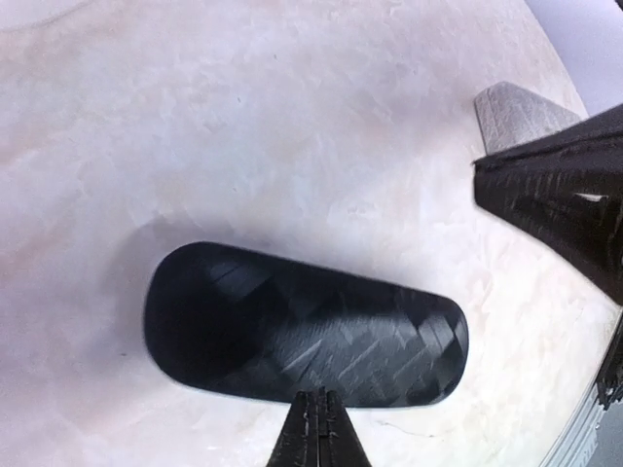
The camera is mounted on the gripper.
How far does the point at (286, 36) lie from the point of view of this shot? 18.7 centimeters
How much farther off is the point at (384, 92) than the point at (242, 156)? 4.1 centimeters
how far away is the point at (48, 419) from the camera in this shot 11.1 centimeters
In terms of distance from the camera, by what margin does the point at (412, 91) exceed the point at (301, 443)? 15.4 centimeters
